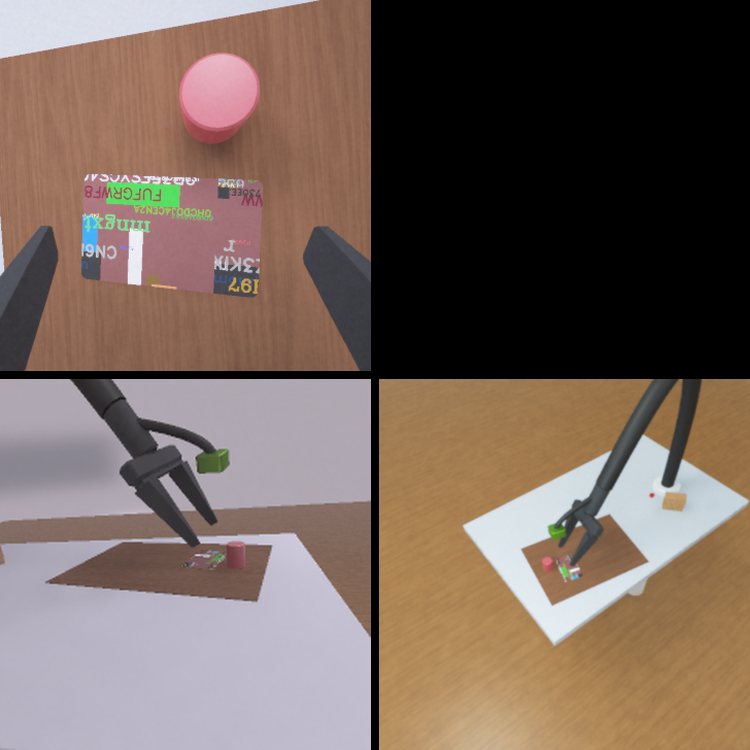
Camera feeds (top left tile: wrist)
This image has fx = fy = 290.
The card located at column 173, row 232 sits 139 mm from the camera.
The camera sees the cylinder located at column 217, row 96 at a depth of 102 mm.
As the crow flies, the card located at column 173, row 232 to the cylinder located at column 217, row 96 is 67 mm.
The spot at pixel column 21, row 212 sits 141 mm from the camera.
